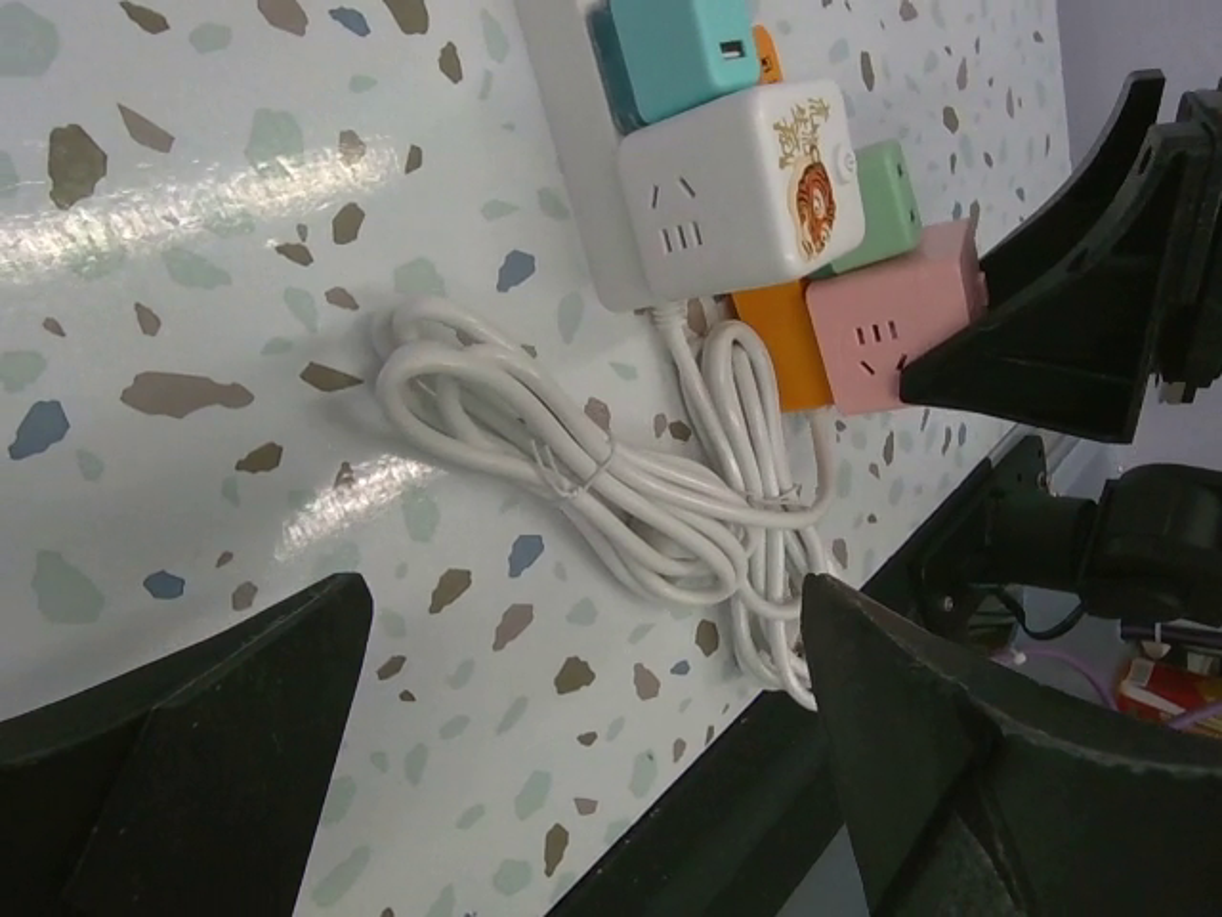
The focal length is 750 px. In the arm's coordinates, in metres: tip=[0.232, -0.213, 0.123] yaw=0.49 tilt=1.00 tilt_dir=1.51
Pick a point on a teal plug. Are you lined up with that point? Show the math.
Teal plug: pixel (690, 48)
Spot straight below the gripper: (366, 528)
Gap right in the image ≈ 0.070 m
Gap up in the image ≈ 0.145 m
Image right, in the arm's axes = (cos(yaw), sin(yaw)) = (cos(0.49), sin(0.49)) = (0.882, 0.471)
Image up, in the arm's axes = (-sin(yaw), cos(yaw)) = (-0.471, 0.882)
Move = gap right * image right + gap up * image up = 0.070 * (0.882, 0.471) + 0.145 * (-0.471, 0.882) = (-0.007, 0.161) m
Goal = tip + move = (0.232, -0.213) + (-0.007, 0.161) = (0.225, -0.052) m
Length of the move = sqrt((-0.007)^2 + 0.161^2) = 0.161 m
Lined up (within 0.02 m)? 0.161 >= 0.02, so no
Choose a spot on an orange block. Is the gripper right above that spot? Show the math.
Orange block: pixel (774, 310)
Spot straight below the gripper: (366, 528)
Gap right in the image ≈ 0.164 m
Gap up in the image ≈ 0.082 m
Image right, in the arm's axes = (cos(yaw), sin(yaw)) = (cos(0.49), sin(0.49)) = (0.882, 0.471)
Image up, in the arm's axes = (-sin(yaw), cos(yaw)) = (-0.471, 0.882)
Move = gap right * image right + gap up * image up = 0.164 * (0.882, 0.471) + 0.082 * (-0.471, 0.882) = (0.106, 0.150) m
Goal = tip + move = (0.232, -0.213) + (0.106, 0.150) = (0.338, -0.063) m
Length of the move = sqrt(0.106^2 + 0.150^2) = 0.184 m
Lined up (within 0.02 m)? 0.184 >= 0.02, so no
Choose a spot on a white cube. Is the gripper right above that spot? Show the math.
White cube: pixel (739, 186)
Spot straight below the gripper: (366, 528)
Gap right in the image ≈ 0.080 m
Gap up in the image ≈ 0.103 m
Image right, in the arm's axes = (cos(yaw), sin(yaw)) = (cos(0.49), sin(0.49)) = (0.882, 0.471)
Image up, in the arm's axes = (-sin(yaw), cos(yaw)) = (-0.471, 0.882)
Move = gap right * image right + gap up * image up = 0.080 * (0.882, 0.471) + 0.103 * (-0.471, 0.882) = (0.022, 0.129) m
Goal = tip + move = (0.232, -0.213) + (0.022, 0.129) = (0.254, -0.084) m
Length of the move = sqrt(0.022^2 + 0.129^2) = 0.131 m
Lined up (within 0.02 m)? 0.131 >= 0.02, so no
